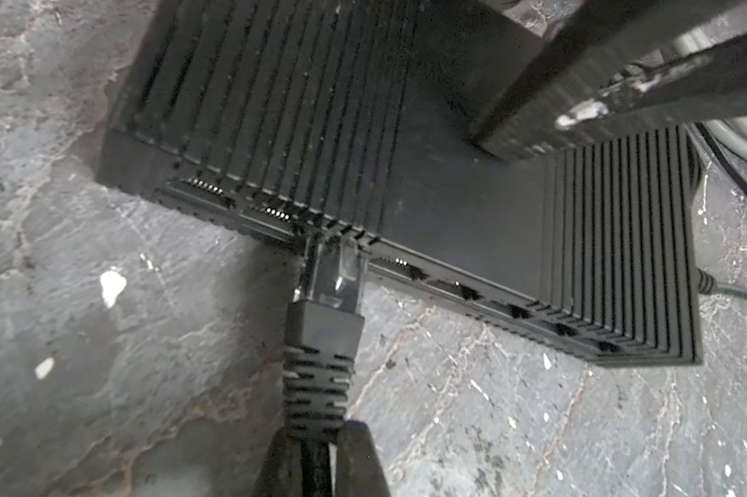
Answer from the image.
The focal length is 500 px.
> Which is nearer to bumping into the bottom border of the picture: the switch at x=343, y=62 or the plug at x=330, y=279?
the plug
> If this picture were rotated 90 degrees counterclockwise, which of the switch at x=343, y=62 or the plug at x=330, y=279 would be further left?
the switch
